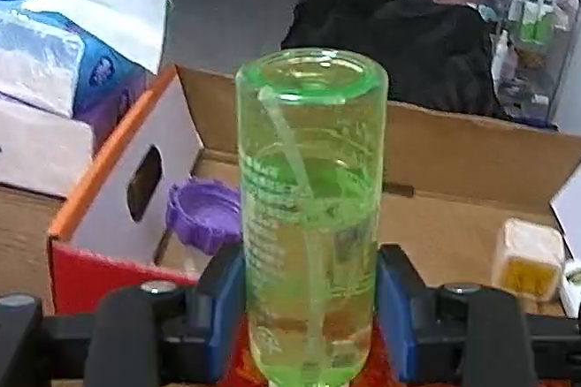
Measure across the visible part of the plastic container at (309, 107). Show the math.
Real size: about 2.9 cm
Opposite edges: (244, 244), (377, 244)
Size in pixels = 377 - 244 = 133 px
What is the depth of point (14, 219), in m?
0.39
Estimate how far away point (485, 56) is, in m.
1.56
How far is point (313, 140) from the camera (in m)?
0.13
